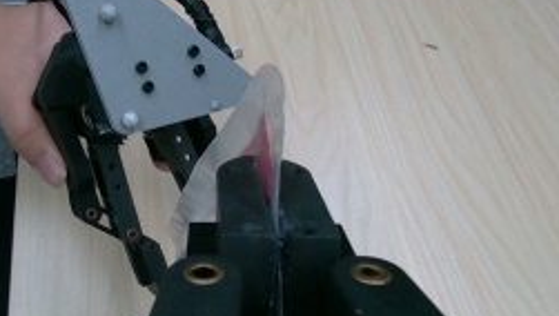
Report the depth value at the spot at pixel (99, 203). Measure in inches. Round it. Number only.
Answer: 9
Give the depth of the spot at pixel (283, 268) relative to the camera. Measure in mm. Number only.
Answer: 81
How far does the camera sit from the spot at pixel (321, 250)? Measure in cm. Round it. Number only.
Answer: 8
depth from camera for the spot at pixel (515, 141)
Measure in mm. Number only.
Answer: 445
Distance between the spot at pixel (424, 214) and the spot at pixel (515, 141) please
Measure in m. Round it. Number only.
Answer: 0.12
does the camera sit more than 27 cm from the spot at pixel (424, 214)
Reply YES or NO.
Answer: YES
